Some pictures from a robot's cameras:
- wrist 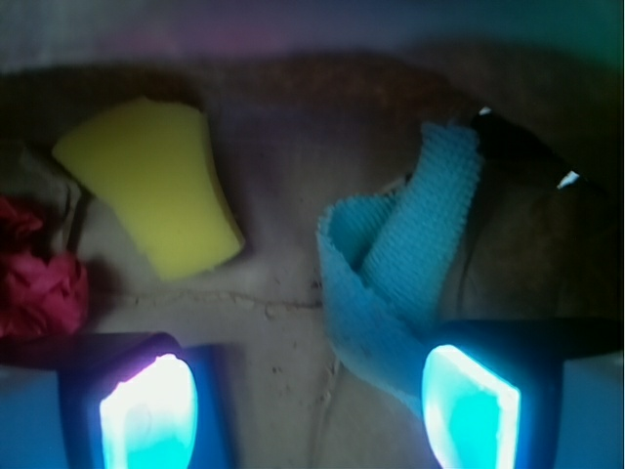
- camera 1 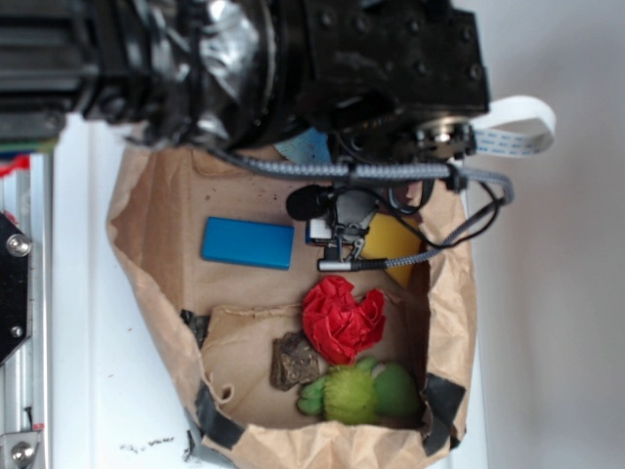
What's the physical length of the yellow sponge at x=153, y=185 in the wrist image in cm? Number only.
5.7
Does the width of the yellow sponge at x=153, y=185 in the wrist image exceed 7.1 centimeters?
no
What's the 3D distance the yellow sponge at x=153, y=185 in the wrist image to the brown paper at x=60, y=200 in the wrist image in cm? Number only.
4.2
